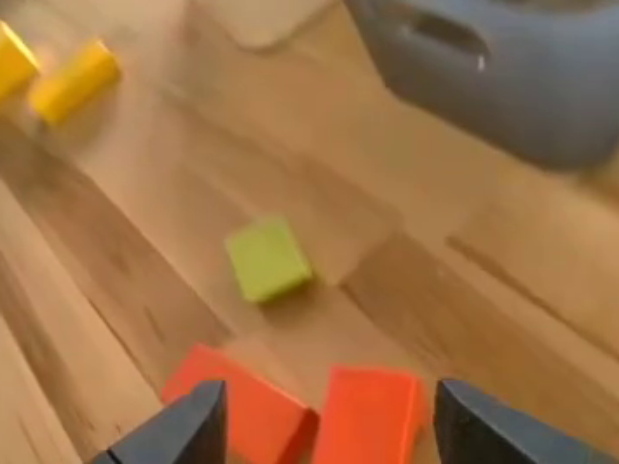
**Question:** Suppose the red block at (372, 417) gets towed away from the light green block at (271, 266). Which side of the red block at (372, 417) is at the front, left or right?
A: left B: right
**Answer:** B

**Question:** Ranked by vertical place in the image, with rank 1 nearest the top edge, which of the light green block at (271, 266) or the red block at (372, 417) has the higher-numbered rank?
A: the red block B: the light green block
**Answer:** A

**Question:** If the image were rotated 90 degrees counterclockwise, would the red block at (372, 417) be below or above the light green block at (271, 266)?
A: below B: above
**Answer:** B

